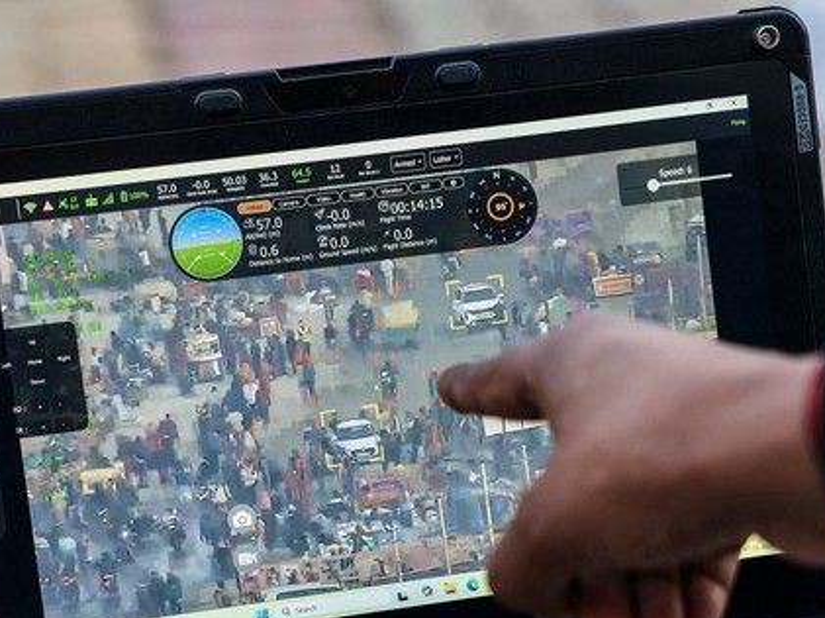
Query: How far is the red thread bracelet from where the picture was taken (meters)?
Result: 0.71 meters
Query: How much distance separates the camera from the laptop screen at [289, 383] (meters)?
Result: 0.92 meters
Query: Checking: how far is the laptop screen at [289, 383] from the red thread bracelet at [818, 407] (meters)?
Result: 0.25 meters
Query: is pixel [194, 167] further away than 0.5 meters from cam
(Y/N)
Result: Y
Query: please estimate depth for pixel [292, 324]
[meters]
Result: 0.92 meters
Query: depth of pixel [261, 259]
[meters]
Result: 0.92 meters
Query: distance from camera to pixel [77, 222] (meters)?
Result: 0.91 meters
